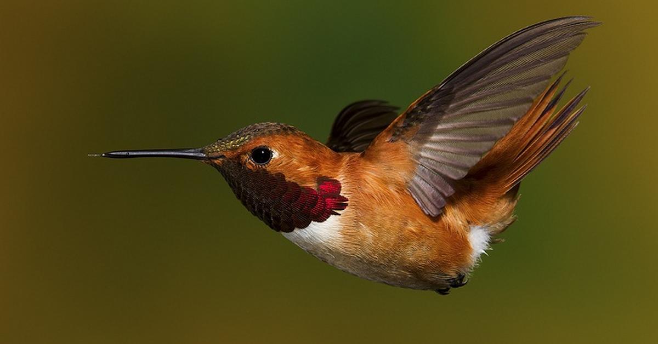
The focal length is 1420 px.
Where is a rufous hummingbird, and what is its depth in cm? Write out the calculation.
Position in the image: (408, 166)
Endpoints: (101, 154), (582, 95)
Span in pixels = sqrt((582 - 101)**2 + (154 - 95)**2) = 485 px
Actual span ~ 7.4 cm
Distance = focal length * actual span / span in pixels = 1420 * 7.4 / 485 = 21.7 cm
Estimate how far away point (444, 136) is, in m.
0.214
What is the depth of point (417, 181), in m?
0.220
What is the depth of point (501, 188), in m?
0.239
